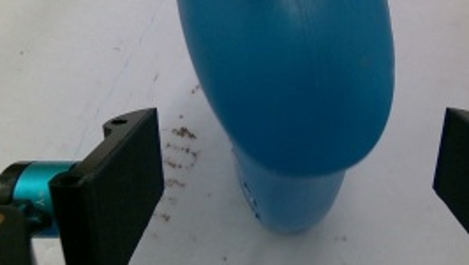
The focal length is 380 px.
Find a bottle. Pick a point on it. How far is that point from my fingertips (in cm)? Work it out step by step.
Where the fingertips would meet: pixel (299, 149), depth ≈ 11.4 cm
Bottle: pixel (286, 62), depth ≈ 8.6 cm
Forward = object depth − fingertip depth = 8.6 − 11.4 = -2.8 cm
Right of the fingertips ≈ -0.5 cm
Down from the fingertips ≈ -2.1 cm
Distance = √(forward² + right² + down²) = √((-2.8)² + (-0.5)² + (-2.1)²) = 3.5 cm
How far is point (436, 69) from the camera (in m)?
0.269
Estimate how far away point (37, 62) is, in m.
0.277
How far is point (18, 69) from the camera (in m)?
0.276
